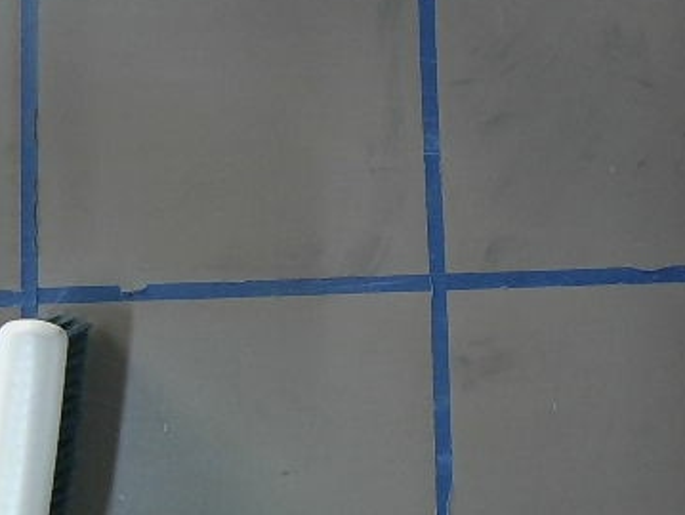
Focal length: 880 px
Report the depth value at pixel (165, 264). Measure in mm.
531 millimeters.
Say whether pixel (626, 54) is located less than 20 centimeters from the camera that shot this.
No.
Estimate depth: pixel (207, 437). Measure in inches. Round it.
21 inches.
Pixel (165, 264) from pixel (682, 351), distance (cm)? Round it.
31 centimeters.
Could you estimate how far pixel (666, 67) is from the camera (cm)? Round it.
52 centimeters.
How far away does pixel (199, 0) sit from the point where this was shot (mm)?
536 millimeters.
